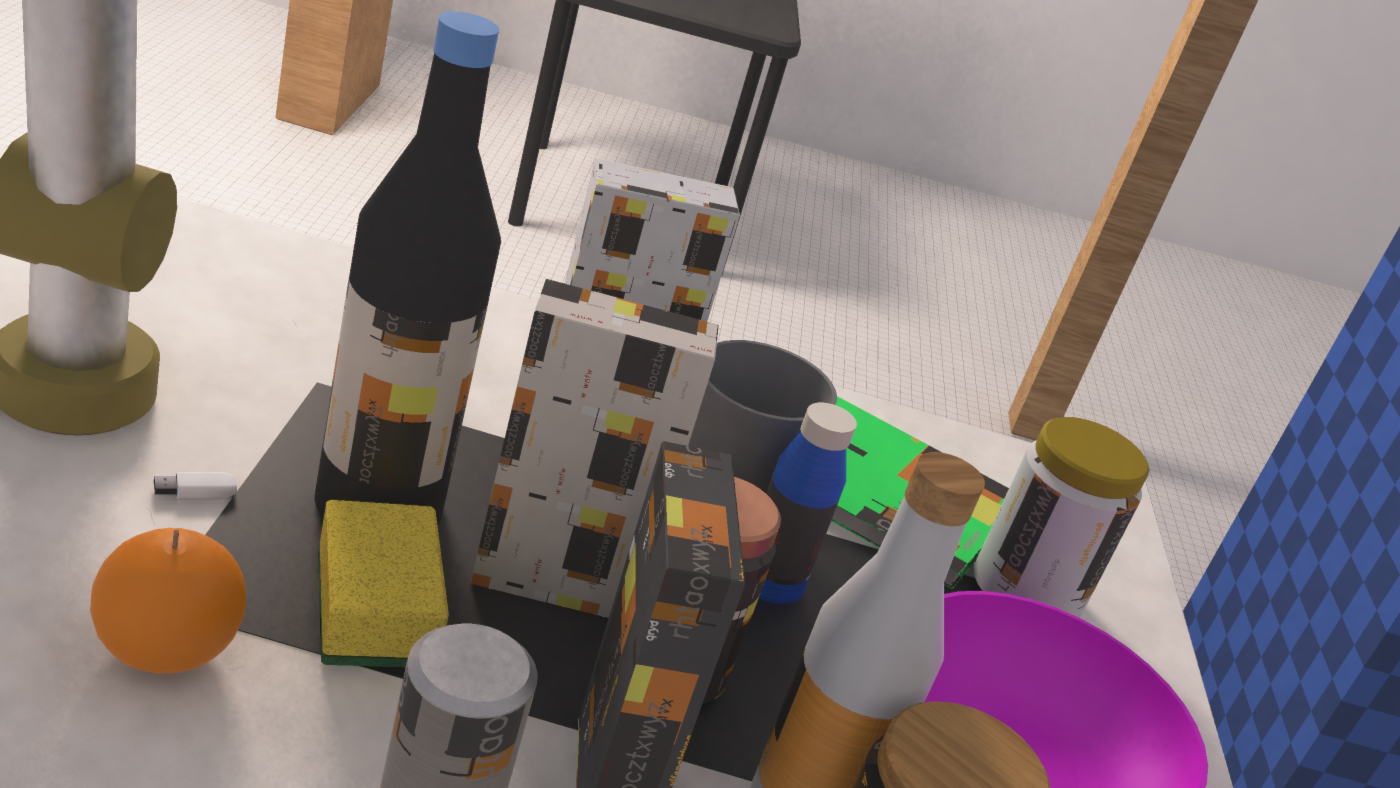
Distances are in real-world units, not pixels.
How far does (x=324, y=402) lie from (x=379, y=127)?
80.81 inches

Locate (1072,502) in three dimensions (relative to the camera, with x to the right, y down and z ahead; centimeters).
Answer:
(22.7, 6.6, 89.4)

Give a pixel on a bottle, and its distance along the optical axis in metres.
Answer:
[807, 497], 0.856 metres

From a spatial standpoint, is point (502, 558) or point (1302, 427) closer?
point (502, 558)

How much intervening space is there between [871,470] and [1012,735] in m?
0.392

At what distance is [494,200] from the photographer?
2755 millimetres

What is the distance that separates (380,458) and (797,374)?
0.278m

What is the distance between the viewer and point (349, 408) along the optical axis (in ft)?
2.654

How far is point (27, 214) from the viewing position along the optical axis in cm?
79.5

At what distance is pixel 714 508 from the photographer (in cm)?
64.5

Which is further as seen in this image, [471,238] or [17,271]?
[17,271]

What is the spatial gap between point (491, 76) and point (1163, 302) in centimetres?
156.1

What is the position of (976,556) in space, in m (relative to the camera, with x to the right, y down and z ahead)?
(0.187, 0.110, 0.996)

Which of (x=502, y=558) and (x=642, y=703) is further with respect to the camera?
(x=502, y=558)

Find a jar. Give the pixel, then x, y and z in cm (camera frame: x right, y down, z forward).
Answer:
(1063, 515), at (22.3, 7.4, 90.0)

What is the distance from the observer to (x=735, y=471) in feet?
2.961

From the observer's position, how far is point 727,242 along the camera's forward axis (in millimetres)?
944

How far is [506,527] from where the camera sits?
81.6 centimetres

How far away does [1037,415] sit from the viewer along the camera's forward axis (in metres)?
2.492
